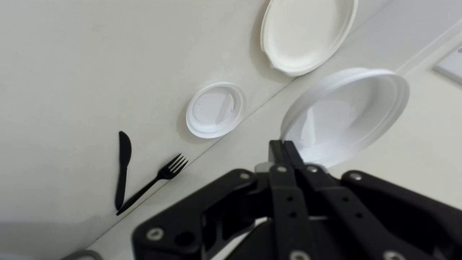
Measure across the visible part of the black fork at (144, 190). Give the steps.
Physical size ≈ 14.8 cm
Endpoints: (116, 213), (185, 158)
Apparent size = √((185 - 116)² + (213 - 158)²) = 88 px
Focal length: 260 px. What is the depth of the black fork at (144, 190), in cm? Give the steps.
Distance from the camera = focal length · physical size / apparent size = 260 · 14.8 / 88 = 43.7 cm
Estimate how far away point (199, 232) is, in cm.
8.9
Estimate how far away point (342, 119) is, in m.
0.196
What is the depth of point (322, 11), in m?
0.360
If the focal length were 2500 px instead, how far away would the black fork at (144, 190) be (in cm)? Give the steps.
Distance from the camera = focal length · physical size / apparent size = 2500 · 14.8 / 88 = 420.5 cm
